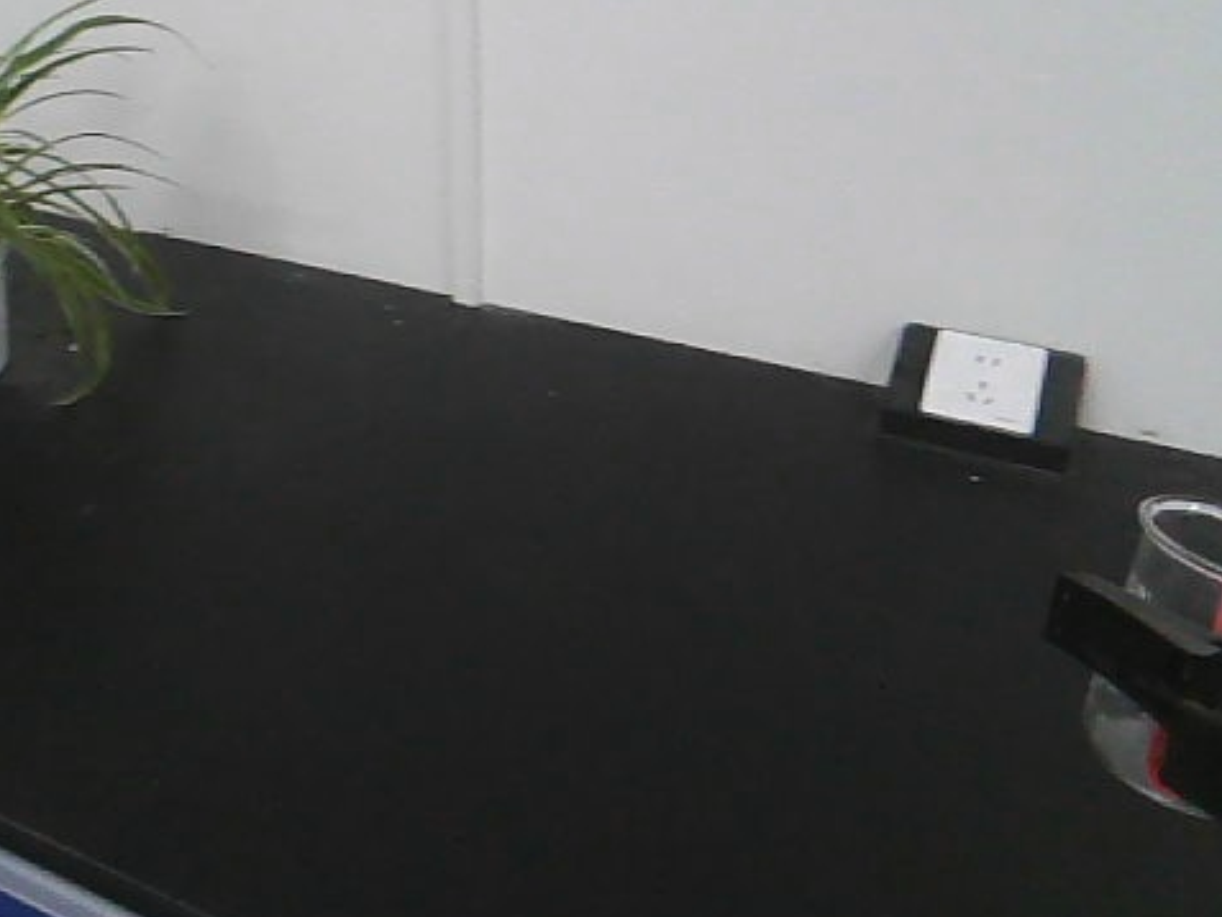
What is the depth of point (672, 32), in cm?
111.8
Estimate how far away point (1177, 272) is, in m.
1.007
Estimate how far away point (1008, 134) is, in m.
1.033
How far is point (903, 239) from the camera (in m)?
1.098
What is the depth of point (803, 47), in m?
1.077
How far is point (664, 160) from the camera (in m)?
1.165
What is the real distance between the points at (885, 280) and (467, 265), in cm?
41.7
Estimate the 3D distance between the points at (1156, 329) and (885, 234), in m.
0.228
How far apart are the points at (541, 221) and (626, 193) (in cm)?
10.1
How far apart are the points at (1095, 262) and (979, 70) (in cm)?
18.5
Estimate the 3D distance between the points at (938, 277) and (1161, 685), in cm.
81.9
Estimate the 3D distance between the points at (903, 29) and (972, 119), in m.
0.093
